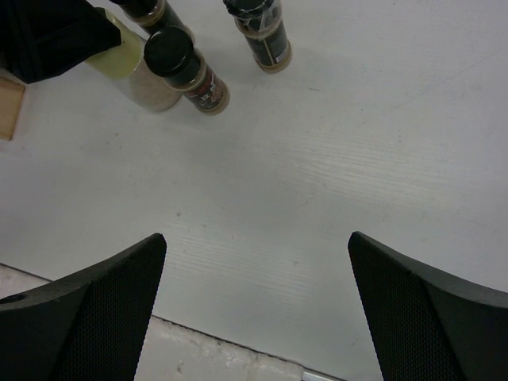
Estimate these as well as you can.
the black-capped jar at column 171, row 57 real width = 34mm
